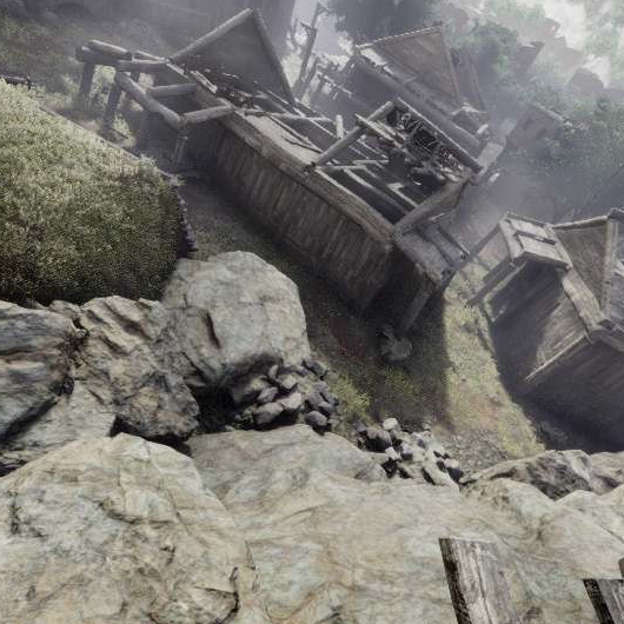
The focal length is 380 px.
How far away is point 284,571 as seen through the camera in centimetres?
522

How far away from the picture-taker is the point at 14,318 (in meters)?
6.77

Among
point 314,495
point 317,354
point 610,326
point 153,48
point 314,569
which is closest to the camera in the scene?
point 314,569

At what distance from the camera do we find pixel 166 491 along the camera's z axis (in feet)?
16.1

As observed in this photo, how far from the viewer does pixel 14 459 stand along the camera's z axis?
6.31 metres

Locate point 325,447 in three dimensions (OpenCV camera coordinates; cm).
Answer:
(34, 353, 949)

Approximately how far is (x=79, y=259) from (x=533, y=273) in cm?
2134

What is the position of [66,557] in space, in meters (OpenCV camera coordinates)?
(-2.66, 2.66, 3.88)

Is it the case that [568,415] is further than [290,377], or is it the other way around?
[568,415]

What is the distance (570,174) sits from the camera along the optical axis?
2933 centimetres

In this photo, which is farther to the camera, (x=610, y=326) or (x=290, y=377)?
(x=610, y=326)

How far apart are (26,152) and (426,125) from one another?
1496 cm

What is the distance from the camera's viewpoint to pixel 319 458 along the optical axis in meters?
9.12

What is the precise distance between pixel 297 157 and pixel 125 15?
758 inches

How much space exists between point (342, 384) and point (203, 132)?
13.5m

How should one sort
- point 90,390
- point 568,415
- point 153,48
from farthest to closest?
point 153,48 → point 568,415 → point 90,390

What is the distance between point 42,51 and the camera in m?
19.4

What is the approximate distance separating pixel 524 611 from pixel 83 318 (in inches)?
377

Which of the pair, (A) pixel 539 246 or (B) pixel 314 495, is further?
(A) pixel 539 246

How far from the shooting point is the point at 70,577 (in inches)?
149

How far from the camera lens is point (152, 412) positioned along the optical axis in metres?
7.89

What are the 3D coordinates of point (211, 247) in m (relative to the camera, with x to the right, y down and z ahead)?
(-4.01, -2.50, 15.16)

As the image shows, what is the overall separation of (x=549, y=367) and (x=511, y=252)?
638cm
